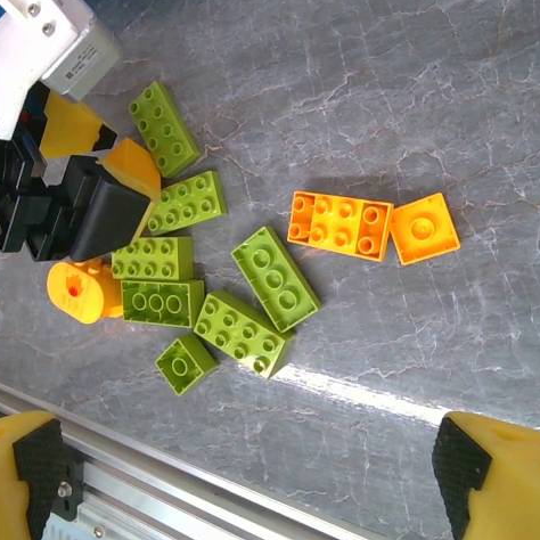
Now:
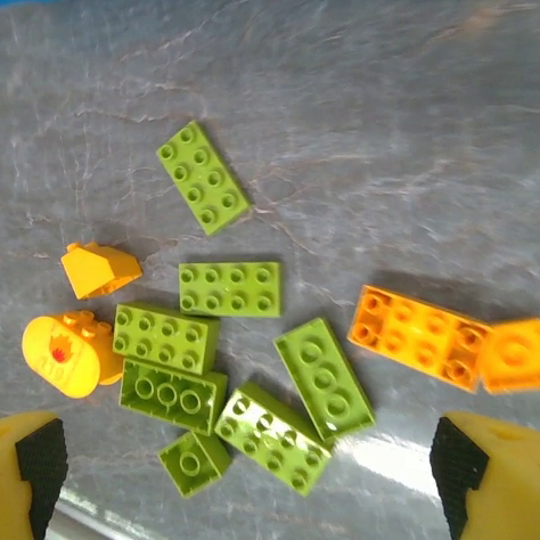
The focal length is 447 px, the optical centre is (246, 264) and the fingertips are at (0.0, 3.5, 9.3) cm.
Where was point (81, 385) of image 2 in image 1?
[92, 312]
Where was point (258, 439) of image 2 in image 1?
[226, 333]
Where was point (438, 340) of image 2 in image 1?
[349, 222]
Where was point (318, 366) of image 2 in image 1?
[269, 269]
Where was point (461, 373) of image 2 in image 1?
[369, 246]
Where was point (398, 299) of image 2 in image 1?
[318, 196]
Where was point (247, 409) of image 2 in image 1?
[216, 308]
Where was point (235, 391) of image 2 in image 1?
[206, 296]
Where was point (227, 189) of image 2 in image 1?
[177, 134]
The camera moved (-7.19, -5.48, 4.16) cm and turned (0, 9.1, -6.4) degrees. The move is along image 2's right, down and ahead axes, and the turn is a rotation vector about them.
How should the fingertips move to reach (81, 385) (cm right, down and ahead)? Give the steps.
Same point in image 1: (92, 312)
Lens distortion: small
Corrected for the turn = (92, 312) rotated by (0, -9.1, 6.4) degrees = (2, 293)
Parallax in y = 293 - 385 = -92 px
Pixels from centre = 293 - 264 = 29 px
Depth = (focal length × move down - pixels from centre × move ahead) / parallax = (447 × (-5.48) - 29 × 4.16) / (-92) = (-2449.56 - 120.64) / (-92) = -2570.2 / (-92) = 27.9 cm
Right of the camera ≈ -10.4 cm
Down from the camera ≈ 7.7 cm
From the fingertips = (right, down, depth) - fingertips = (-10.4, 7.7, 27.9) - (0.0, 3.5, 9.3) = (-10.4, 4.2, 18.6) cm
Would the fingertips close on that exact spot? no
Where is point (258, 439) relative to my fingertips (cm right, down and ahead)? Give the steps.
Same point in image 1: (226, 333)
Lens distortion: small
Corrected for the turn = (226, 333) rotated by (0, -9.1, 6.4) degrees = (146, 328)
Parallax in x = 146 - 258 = -112 px
Pixels from centre = 146 - 246 = -100 px
Depth = (focal length × move right - pixels from centre × move ahead) / parallax = (447 × (-7.19) - (-100) × 4.16) / (-112) = (-3213.93 - (-416)) / (-112) = -2797.93 / (-112) = 25.0 cm
Right of the camera = (x - centre x) × depth / focal length = (258 - 246) × 25.0 / 447 = 0.7 cm
Down from the camera = (y - centre y) × depth / focal length = (439 - 264) × 25.0 / 447 = 9.8 cm
From the fingertips = (right, down, depth) - fingertips = (0.7, 9.8, 25.0) - (0.0, 3.5, 9.3) = (0.7, 6.3, 15.7) cm
Would the fingertips close on that exact spot? no
